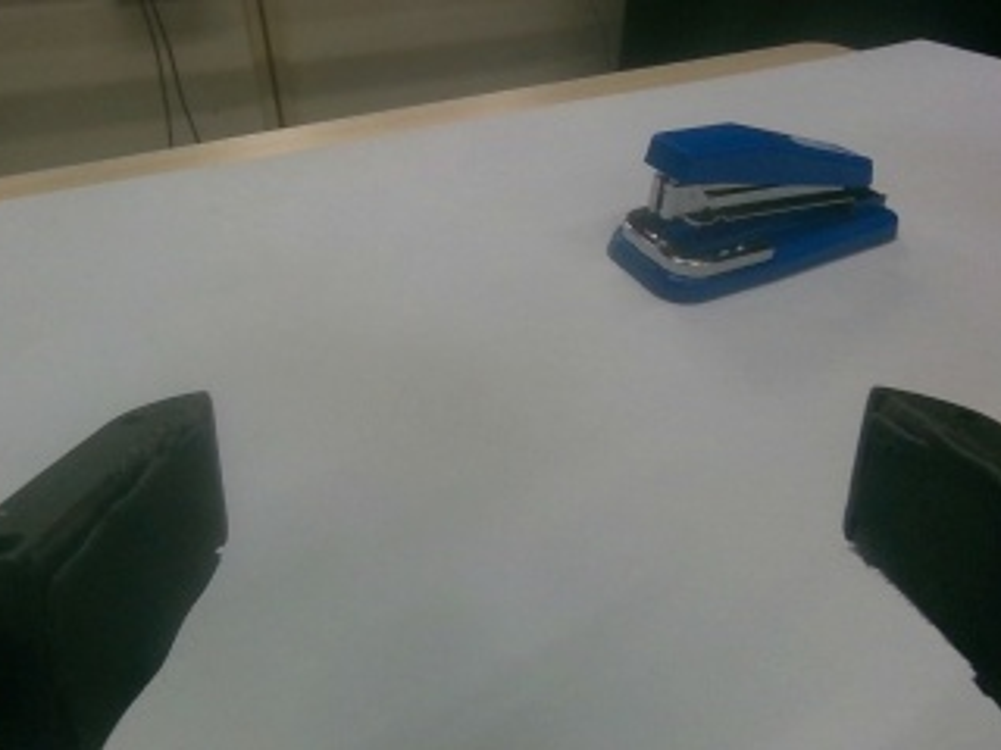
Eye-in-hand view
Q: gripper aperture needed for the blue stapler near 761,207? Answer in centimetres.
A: ~6.5 centimetres
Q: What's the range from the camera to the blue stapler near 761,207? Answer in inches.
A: ~11.3 inches
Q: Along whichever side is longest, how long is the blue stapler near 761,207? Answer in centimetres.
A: ~11.5 centimetres
